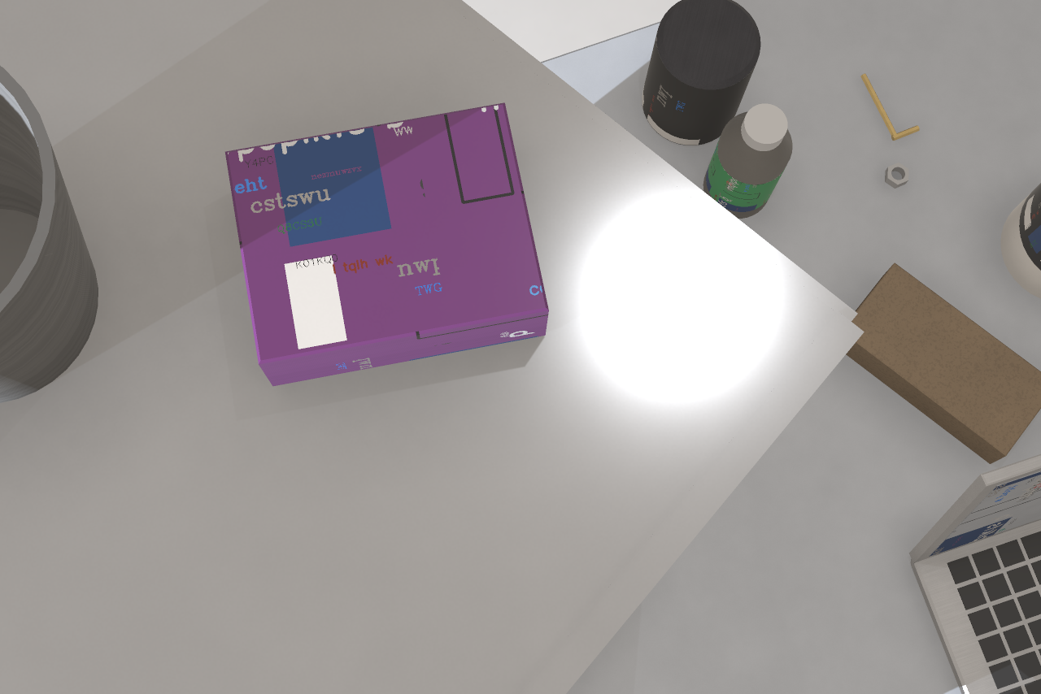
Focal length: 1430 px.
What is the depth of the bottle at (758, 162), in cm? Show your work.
True span ≈ 4.9 cm
Edges: (718, 143), (781, 174)
Apparent span = √((781 - 718)² + (174 - 143)²) = 70 px
Depth = focal length · true span / apparent span = 1430 · 4.9 / 70 = 100.1 cm
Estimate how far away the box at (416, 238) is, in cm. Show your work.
True span ≈ 8.1 cm
Edges: (244, 269), (528, 219)
Apparent span = √((528 - 244)² + (269 - 219)²) = 288 px
Depth = focal length · true span / apparent span = 1430 · 8.1 / 288 = 40.2 cm
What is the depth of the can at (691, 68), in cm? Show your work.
True span ≈ 7.1 cm
Edges: (651, 59), (748, 82)
Apparent span = √((748 - 651)² + (82 - 59)²) = 100 px
Depth = focal length · true span / apparent span = 1430 · 7.1 / 100 = 101.5 cm
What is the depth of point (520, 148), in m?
0.44
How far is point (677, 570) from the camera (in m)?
1.02
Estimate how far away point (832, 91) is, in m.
1.12
